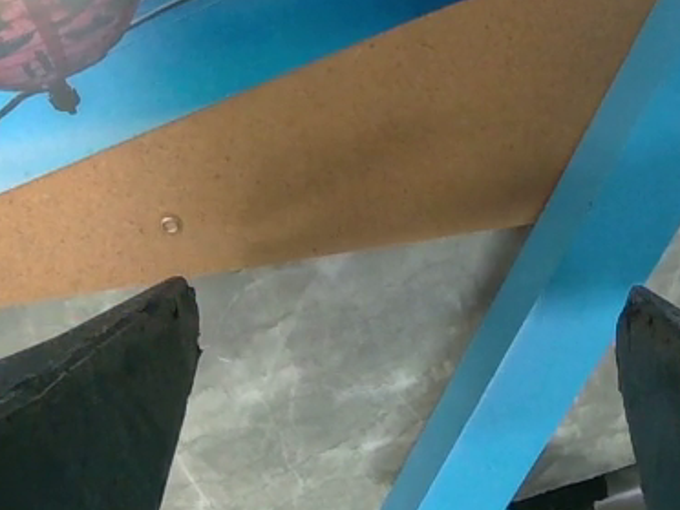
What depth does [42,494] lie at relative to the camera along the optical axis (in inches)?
3.85

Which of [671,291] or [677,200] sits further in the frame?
[671,291]

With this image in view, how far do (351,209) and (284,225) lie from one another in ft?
0.049

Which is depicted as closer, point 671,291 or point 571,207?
point 571,207

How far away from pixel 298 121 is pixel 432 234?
40 mm

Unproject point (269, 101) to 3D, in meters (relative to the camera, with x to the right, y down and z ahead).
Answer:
(-0.014, -0.031, 0.159)

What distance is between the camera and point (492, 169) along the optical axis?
16.7 cm

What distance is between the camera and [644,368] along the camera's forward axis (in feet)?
0.412

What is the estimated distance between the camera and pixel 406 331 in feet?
0.633

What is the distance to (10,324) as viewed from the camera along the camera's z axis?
0.619ft

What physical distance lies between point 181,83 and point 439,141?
0.173ft

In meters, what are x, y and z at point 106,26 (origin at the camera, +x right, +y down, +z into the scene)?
(-0.043, -0.043, 0.151)

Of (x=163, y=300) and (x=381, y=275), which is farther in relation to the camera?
(x=381, y=275)

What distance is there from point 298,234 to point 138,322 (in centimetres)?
5.7

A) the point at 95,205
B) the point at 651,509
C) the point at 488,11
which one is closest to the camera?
the point at 651,509

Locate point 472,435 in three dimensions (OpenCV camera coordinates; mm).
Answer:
(30, 40, 178)

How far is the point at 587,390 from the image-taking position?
0.205 metres

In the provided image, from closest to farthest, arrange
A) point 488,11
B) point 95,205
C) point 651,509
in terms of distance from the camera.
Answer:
point 651,509 → point 488,11 → point 95,205

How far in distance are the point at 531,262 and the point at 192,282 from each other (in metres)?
0.076

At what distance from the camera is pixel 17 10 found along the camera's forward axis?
0.492 feet

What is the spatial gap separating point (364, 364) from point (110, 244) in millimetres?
66

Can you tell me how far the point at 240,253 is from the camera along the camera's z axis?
0.583 feet

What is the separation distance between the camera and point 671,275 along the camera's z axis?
187mm
